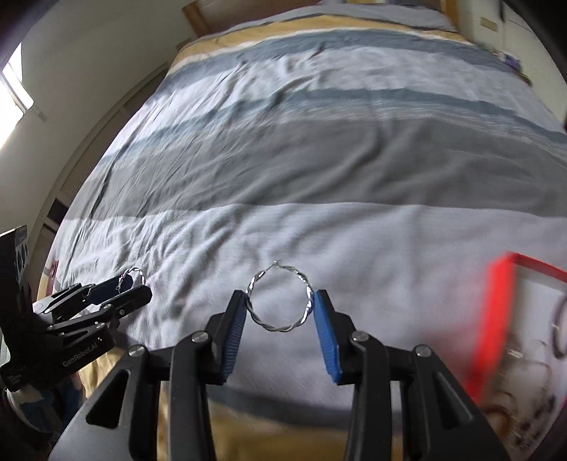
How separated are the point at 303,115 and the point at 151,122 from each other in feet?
1.733

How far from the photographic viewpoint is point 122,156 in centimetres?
46.9

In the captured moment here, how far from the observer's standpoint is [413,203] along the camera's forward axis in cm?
18.1

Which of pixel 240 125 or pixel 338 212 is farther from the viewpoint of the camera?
pixel 240 125

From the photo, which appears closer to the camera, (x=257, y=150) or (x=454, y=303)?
(x=454, y=303)

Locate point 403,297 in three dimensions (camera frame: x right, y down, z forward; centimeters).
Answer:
(9.9, 4.7, 15.0)

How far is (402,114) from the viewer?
239 mm

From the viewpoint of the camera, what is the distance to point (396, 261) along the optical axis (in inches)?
6.49

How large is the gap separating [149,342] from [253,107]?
0.397 meters

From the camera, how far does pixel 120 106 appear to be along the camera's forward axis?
1.023m

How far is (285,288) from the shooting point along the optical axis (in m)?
0.183

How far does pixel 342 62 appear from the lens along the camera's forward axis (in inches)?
14.64

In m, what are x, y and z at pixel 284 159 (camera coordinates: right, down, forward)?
(0.005, -0.096, 0.252)

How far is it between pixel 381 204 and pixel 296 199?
0.086 meters

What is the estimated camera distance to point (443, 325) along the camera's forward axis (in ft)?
0.418

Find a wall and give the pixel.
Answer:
(88, 53)

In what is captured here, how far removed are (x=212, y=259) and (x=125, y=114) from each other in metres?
1.651

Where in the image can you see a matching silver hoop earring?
(276, 327)

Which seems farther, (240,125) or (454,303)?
(240,125)

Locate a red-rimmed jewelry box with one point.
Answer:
[503,304]
